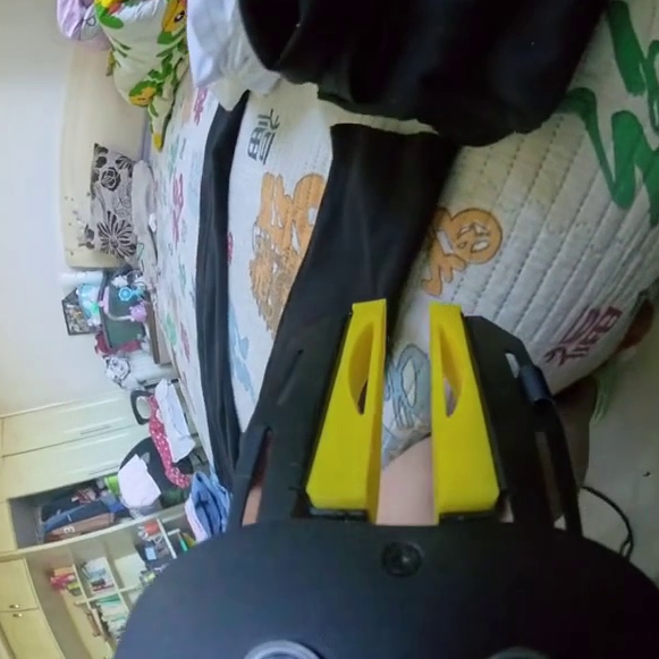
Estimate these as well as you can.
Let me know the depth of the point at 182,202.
Approximately 62.0 cm
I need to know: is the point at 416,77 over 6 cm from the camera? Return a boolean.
True
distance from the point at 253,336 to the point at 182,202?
Approximately 44.1 cm
